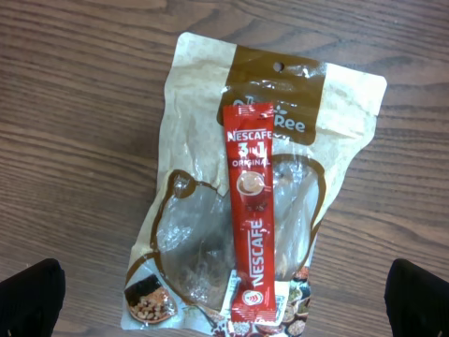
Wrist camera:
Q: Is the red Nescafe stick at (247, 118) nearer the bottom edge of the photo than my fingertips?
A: No.
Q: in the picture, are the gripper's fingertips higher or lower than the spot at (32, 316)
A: Higher.
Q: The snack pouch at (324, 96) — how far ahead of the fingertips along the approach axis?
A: ~14.7 centimeters.
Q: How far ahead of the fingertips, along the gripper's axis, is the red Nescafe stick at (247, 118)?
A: ~12.4 centimeters.
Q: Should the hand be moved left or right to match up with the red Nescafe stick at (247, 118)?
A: Right.
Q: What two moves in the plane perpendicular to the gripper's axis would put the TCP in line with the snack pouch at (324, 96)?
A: Right 7.5 centimeters and up 2.3 centimeters.
